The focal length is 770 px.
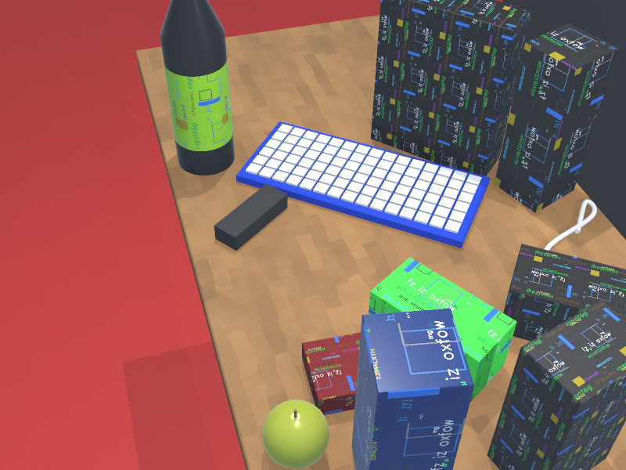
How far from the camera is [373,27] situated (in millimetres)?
1293

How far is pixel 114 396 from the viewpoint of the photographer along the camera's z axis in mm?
1724

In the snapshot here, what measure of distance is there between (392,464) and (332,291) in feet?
0.93

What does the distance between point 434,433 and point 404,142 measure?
532 mm

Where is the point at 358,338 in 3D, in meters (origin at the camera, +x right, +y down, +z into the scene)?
(0.046, 0.105, 0.780)

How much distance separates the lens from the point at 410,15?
3.005 feet

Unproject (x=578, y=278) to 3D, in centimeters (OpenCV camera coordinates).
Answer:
(27.2, 4.4, 78.8)

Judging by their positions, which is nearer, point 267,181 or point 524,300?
point 524,300

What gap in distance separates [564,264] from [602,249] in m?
0.14

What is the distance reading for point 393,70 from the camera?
3.207 ft

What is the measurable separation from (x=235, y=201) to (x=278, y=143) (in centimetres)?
11.3

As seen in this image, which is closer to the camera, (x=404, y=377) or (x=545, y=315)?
(x=404, y=377)

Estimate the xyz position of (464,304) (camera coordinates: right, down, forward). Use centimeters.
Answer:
(14.9, 6.8, 75.8)

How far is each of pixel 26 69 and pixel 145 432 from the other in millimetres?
1584

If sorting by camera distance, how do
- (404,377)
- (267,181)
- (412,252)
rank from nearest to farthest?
(404,377) → (412,252) → (267,181)

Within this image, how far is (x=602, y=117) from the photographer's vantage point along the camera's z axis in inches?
46.42

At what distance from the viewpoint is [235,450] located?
5.348 feet

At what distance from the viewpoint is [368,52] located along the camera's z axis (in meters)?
1.24

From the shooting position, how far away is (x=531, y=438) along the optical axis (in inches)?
25.22

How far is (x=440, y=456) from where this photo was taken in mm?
610

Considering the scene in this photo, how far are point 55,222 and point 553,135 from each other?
1597 mm

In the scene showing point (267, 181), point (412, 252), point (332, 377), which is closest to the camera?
point (332, 377)
